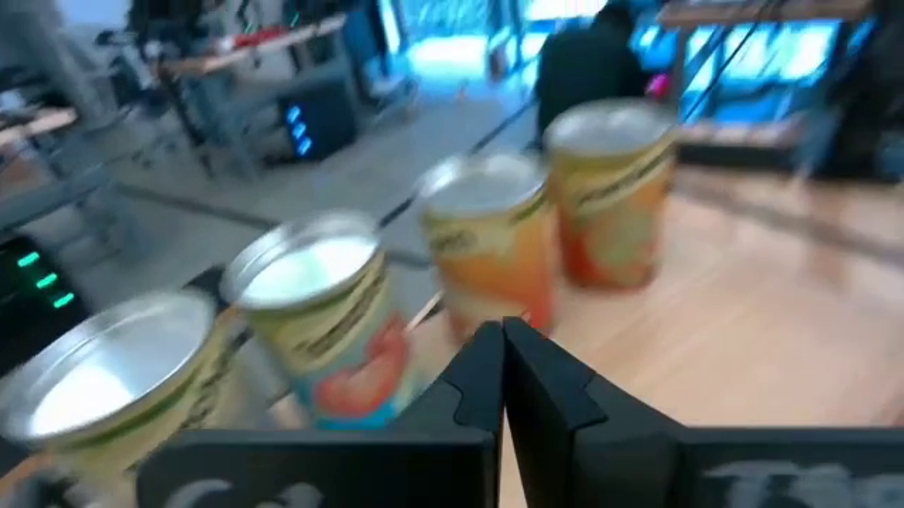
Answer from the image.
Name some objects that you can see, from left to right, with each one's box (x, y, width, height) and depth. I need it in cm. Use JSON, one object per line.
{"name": "yellow tin can", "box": [0, 289, 267, 216], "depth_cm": 15.8}
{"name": "wooden desk", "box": [164, 14, 182, 61], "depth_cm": 279.8}
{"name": "yellow tin can", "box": [222, 212, 196, 217], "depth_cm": 17.9}
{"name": "black computer tower", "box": [280, 79, 77, 82], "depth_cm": 347.6}
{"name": "wooden desk", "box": [410, 193, 494, 233], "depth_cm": 25.5}
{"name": "yellow tin can", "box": [418, 154, 136, 186], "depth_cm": 20.8}
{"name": "yellow tin can", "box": [544, 99, 131, 189], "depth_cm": 23.4}
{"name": "wooden desk", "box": [679, 114, 125, 34], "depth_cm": 73.2}

